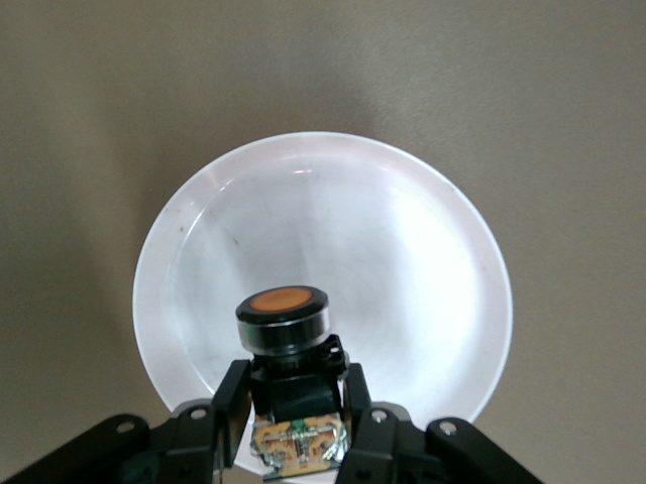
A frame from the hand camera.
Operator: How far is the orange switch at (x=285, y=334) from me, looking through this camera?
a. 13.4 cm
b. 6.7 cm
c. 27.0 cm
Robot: a.
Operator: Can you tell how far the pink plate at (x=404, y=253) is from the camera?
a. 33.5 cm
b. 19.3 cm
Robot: b.
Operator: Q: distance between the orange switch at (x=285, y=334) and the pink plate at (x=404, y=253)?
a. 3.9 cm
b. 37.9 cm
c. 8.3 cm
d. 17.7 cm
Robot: c.
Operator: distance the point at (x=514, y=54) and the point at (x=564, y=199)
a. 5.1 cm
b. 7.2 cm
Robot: b.
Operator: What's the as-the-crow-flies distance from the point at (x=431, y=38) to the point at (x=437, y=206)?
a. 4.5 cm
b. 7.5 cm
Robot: b.
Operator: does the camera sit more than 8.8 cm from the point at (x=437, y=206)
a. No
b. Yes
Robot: b.
